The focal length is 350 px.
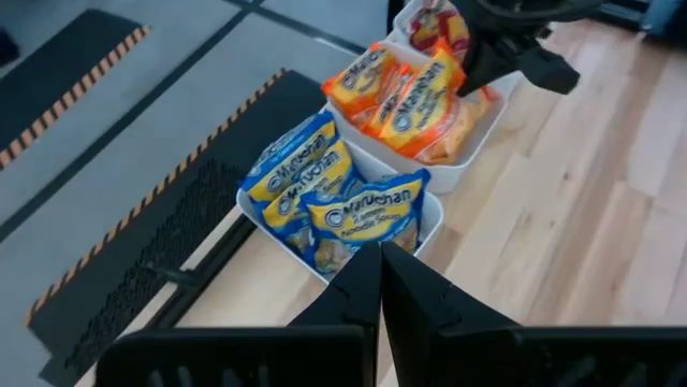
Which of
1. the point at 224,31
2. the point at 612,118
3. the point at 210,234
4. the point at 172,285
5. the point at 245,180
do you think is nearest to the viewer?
the point at 245,180

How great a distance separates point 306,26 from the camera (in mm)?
1894

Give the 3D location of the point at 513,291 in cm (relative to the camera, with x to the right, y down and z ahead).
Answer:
(19.2, 10.9, 39.8)

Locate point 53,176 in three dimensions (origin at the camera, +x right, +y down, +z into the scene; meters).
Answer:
(-1.340, -0.091, 1.570)

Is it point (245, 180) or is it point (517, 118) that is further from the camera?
point (517, 118)

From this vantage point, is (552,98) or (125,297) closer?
(552,98)

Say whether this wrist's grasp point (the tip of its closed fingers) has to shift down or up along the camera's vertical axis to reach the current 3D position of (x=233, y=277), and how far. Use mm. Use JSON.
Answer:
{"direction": "down", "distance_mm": 81}

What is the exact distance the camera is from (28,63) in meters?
1.91

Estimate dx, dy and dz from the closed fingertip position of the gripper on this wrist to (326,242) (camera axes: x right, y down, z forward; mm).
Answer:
(-31, 30, 264)

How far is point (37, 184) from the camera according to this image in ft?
5.11

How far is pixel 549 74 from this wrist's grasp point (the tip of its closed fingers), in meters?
0.28

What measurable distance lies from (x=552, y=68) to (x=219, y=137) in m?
1.48

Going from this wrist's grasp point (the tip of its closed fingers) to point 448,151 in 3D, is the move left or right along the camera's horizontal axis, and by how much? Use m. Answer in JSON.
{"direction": "right", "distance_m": 0.109}

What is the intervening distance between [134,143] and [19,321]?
82.3cm

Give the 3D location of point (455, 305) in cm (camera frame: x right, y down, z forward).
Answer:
(2.1, 2.1, 6.6)

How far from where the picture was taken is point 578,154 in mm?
476

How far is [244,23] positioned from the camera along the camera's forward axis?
1.94 meters

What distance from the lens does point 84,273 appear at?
1.34 metres

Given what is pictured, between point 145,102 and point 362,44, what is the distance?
113.5 cm

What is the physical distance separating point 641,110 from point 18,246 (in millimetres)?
2037

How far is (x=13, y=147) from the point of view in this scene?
1.65 m

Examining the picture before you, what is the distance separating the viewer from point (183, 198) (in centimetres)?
79.8

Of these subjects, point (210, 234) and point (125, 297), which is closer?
point (210, 234)

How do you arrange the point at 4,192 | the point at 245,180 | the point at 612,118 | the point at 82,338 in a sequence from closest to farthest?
the point at 245,180
the point at 612,118
the point at 82,338
the point at 4,192

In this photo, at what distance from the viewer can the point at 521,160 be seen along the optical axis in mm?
478

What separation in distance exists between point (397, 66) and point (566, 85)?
209 millimetres

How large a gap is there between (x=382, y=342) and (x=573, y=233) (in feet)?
0.88
